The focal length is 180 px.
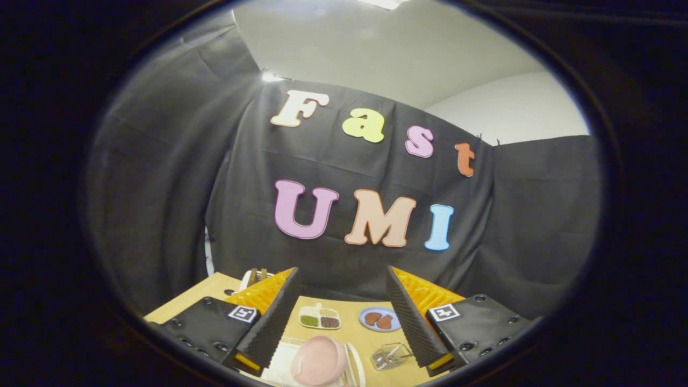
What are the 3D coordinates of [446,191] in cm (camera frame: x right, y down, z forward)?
(64.2, -7.0, 100.8)

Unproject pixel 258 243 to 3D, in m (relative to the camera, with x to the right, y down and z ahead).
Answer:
(-0.450, 0.252, 0.794)

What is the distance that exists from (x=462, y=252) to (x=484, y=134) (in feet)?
4.99

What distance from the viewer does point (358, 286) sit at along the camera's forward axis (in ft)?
2.97

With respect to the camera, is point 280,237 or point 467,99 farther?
point 467,99

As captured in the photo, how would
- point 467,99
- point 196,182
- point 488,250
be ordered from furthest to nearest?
point 467,99
point 488,250
point 196,182

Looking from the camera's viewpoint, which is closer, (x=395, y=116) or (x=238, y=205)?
(x=238, y=205)

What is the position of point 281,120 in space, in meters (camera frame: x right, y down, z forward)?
(-0.371, -0.519, 0.847)

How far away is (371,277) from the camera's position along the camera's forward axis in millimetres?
911

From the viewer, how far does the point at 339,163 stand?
2.960ft

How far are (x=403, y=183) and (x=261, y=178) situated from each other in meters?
0.77

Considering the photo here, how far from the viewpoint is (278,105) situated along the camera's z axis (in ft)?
2.78

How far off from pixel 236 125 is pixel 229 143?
0.415 feet

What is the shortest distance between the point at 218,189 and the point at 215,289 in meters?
0.59

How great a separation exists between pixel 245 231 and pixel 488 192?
5.305ft

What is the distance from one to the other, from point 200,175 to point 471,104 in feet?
9.87

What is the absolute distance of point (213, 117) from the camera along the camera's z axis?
0.62 meters

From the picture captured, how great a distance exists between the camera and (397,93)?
2422mm

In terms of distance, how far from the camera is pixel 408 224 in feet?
3.15

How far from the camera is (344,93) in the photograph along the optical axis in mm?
939

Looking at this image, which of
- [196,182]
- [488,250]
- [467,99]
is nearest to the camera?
[196,182]

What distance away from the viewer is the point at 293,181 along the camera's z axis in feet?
2.79

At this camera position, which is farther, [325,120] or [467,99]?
[467,99]
